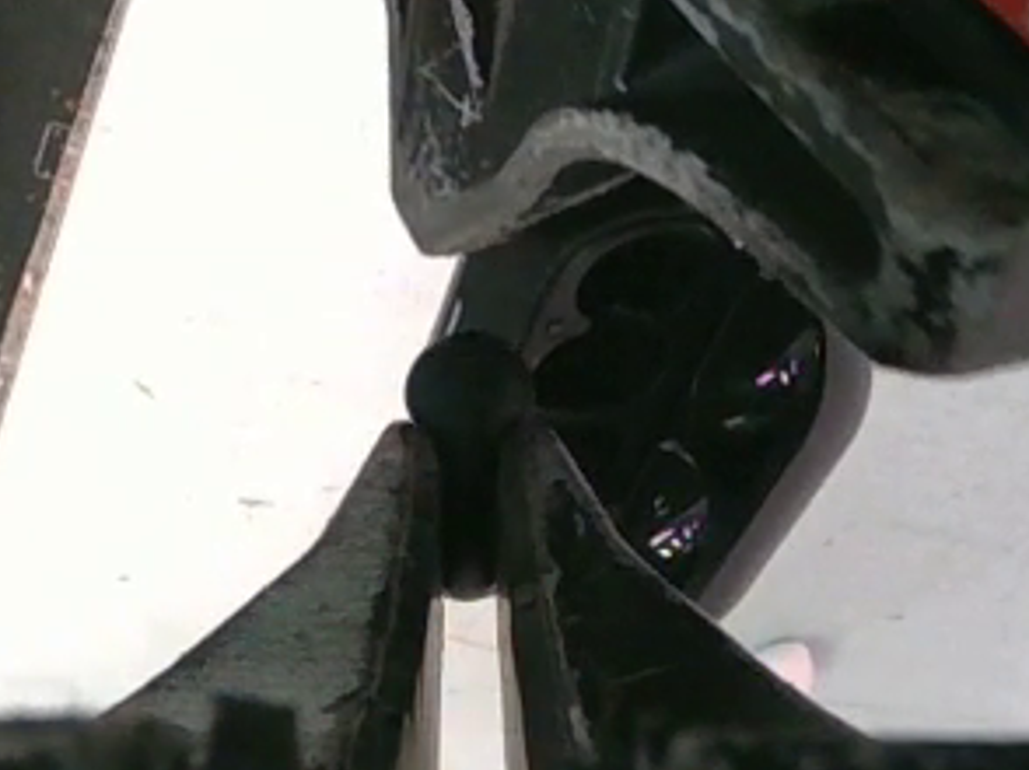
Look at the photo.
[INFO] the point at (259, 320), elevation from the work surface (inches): 0.0
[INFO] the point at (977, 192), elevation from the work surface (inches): 7.9
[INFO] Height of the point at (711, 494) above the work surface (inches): 4.9
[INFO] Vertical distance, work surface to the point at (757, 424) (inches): 5.0
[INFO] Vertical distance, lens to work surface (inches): 9.9
